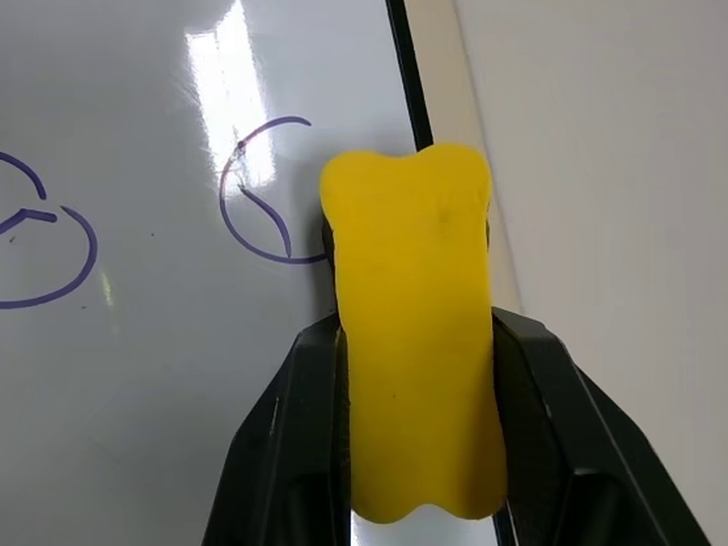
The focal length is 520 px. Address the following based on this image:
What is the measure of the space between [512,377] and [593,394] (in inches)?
0.52

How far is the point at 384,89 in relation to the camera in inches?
4.86

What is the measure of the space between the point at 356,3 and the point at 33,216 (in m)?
0.085

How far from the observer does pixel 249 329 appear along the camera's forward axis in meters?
0.112

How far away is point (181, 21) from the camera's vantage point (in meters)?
0.112

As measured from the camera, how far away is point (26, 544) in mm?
96

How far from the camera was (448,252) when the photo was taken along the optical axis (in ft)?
0.304

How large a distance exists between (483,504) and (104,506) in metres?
0.073

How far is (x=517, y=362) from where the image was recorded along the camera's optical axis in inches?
3.13

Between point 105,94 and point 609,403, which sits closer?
point 609,403

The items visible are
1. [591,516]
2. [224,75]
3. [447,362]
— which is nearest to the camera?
[591,516]

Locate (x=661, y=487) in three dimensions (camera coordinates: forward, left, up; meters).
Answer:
(0.061, -0.036, -0.026)

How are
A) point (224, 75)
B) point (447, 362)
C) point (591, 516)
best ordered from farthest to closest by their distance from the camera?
1. point (224, 75)
2. point (447, 362)
3. point (591, 516)

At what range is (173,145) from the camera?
110 millimetres

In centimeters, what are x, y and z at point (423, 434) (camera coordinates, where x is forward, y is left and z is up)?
(8.5, -1.0, -2.7)

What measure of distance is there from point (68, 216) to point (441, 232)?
0.074 meters

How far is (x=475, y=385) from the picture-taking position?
0.087 meters

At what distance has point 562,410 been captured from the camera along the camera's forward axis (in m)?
0.067

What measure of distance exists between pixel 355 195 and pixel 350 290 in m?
0.018

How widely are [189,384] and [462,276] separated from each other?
0.060 m

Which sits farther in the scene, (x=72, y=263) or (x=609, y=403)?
(x=72, y=263)

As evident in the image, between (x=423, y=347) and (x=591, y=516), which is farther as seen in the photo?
(x=423, y=347)

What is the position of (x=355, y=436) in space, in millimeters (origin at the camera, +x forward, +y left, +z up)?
(85, 1, -27)
